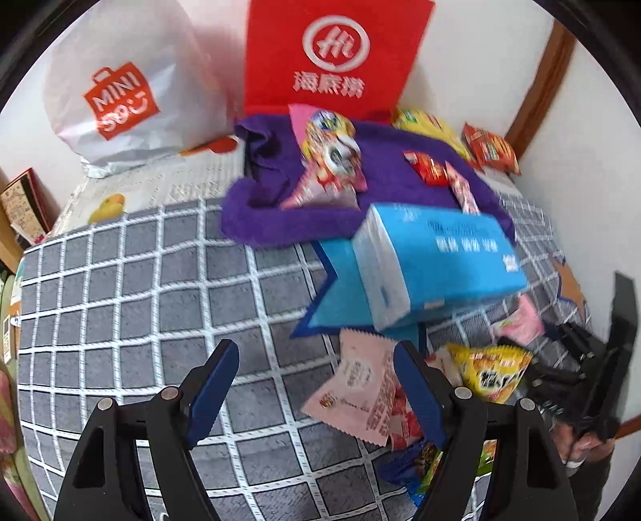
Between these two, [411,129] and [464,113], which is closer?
[411,129]

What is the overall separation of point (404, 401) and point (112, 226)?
302 millimetres

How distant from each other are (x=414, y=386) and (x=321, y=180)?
0.17m

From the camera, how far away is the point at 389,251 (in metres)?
0.16

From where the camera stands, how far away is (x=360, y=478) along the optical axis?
0.12 m

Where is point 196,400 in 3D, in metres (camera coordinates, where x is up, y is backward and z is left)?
(-0.040, -0.066, 0.039)

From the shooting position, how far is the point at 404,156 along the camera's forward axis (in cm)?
31.8

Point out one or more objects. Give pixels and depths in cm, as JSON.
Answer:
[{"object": "grid blanket", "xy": [140, 289], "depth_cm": 16.8}]

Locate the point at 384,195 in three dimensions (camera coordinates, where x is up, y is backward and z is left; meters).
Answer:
(0.097, -0.268, -0.080)

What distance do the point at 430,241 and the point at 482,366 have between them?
10.1 cm

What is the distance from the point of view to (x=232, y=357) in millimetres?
99

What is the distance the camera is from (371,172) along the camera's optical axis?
29.0 cm

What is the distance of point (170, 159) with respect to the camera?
10.36 inches

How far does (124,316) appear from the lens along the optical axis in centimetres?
15.5

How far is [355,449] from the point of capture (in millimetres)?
136

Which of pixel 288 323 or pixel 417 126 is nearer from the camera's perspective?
pixel 288 323

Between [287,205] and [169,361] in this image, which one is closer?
[169,361]

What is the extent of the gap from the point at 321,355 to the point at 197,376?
0.347 feet
